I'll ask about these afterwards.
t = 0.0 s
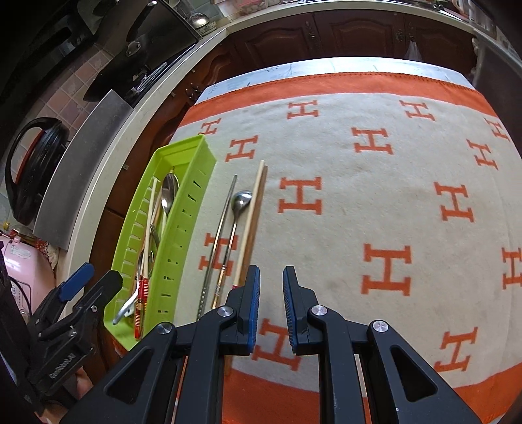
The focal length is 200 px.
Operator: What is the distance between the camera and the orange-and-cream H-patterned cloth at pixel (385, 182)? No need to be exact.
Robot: 18 cm
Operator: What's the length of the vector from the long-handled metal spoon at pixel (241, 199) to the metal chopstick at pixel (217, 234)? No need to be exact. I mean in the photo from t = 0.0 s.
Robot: 5 cm
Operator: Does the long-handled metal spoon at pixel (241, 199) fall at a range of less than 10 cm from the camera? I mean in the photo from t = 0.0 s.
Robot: no
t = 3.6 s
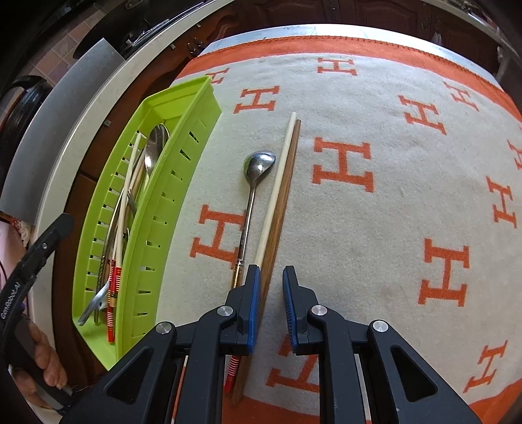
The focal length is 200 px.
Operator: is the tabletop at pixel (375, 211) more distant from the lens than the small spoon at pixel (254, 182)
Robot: no
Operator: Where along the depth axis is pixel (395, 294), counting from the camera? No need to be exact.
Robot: 11 cm
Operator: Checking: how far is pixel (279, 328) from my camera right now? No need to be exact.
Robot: 12 cm
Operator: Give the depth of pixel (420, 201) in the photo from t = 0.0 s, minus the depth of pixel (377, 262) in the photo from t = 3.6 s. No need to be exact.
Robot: 4 cm
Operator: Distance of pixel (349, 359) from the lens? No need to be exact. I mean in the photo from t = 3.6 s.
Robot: 5 cm
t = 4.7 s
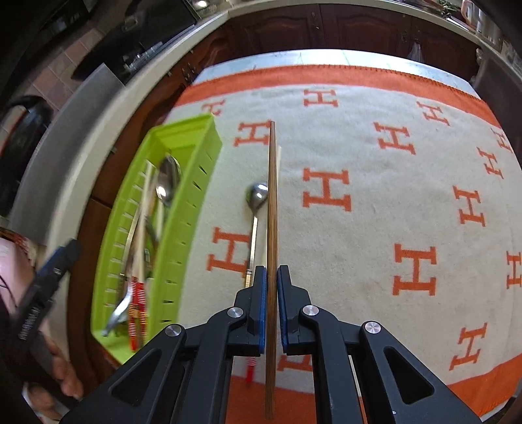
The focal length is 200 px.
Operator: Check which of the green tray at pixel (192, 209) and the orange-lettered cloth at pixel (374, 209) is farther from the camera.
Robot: the green tray
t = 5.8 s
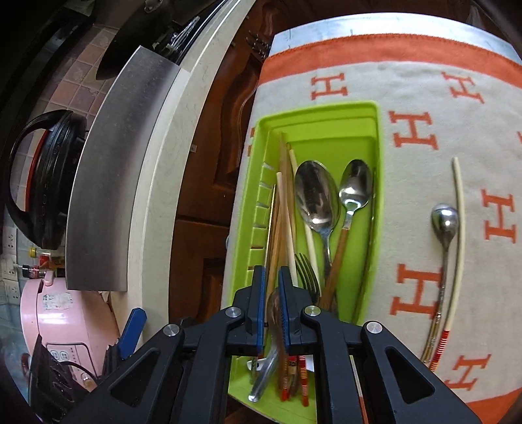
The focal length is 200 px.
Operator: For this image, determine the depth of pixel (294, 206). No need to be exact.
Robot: 19 cm
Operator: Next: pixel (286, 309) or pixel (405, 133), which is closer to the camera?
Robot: pixel (286, 309)
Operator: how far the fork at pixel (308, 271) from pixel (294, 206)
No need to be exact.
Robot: 6 cm
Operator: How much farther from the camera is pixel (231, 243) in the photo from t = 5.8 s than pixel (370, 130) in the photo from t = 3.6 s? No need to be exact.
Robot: 10 cm
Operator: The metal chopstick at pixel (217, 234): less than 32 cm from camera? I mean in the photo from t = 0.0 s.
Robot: yes
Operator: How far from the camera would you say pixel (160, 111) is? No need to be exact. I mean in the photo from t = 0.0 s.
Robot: 38 cm
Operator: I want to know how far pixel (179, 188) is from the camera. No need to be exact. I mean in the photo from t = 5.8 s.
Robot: 21 cm
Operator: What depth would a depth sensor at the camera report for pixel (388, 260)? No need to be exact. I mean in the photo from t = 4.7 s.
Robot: 15 cm
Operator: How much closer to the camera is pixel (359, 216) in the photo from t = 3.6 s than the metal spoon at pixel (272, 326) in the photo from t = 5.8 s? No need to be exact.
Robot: 5 cm
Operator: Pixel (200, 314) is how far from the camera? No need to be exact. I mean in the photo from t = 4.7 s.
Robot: 18 cm
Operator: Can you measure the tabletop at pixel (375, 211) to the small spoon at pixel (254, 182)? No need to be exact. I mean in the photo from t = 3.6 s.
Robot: 9 cm
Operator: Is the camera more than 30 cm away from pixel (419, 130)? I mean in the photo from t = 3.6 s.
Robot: no
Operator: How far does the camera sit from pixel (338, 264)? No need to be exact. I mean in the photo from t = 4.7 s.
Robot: 16 cm
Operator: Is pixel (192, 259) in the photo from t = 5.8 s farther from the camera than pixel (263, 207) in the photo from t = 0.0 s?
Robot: yes
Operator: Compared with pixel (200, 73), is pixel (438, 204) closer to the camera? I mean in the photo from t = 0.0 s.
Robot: yes
